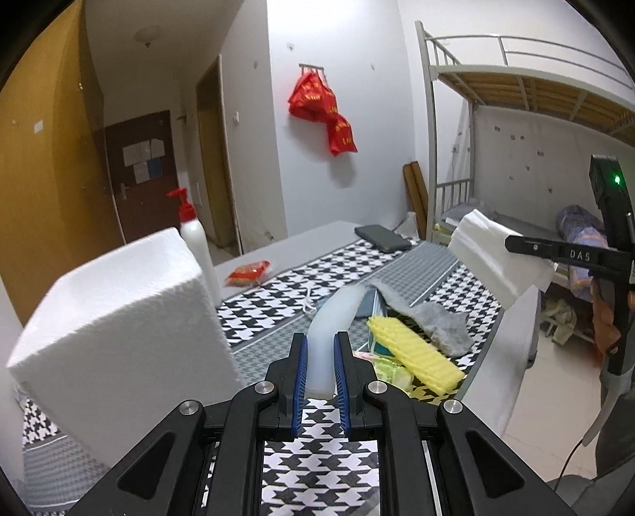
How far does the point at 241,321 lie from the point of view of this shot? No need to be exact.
0.3 m.

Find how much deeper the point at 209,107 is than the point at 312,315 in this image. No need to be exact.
1.8 m.

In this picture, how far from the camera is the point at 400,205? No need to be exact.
2.3 m.

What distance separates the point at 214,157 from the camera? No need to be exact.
2.4 m.

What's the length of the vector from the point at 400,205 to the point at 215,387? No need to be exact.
2.4 m.

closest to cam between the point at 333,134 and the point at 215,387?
The point at 215,387.

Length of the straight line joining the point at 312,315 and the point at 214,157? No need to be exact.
2.7 m.

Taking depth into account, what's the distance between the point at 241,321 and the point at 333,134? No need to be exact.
1.5 m.

